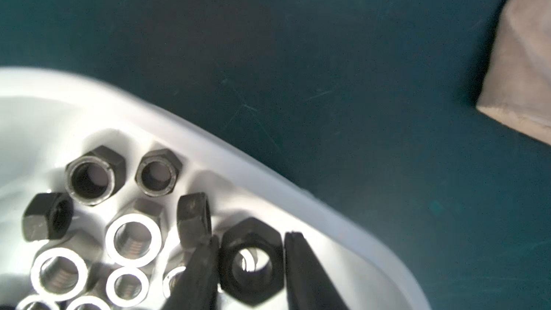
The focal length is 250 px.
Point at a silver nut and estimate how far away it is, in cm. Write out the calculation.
Position in the image: (133, 236)
Opposite edges: (106, 232), (161, 233)
Span in the image = √((161 − 106)² + (233 − 232)²) = 55 px
Real span ≈ 2.4 cm
Distance = focal length × real span ÷ span in the image = 250 × 2.4 ÷ 55 = 10.9 cm
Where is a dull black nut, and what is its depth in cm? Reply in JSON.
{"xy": [192, 209], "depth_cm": 10.7}
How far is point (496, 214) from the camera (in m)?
0.14
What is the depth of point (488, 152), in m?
0.14
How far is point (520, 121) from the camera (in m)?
0.13
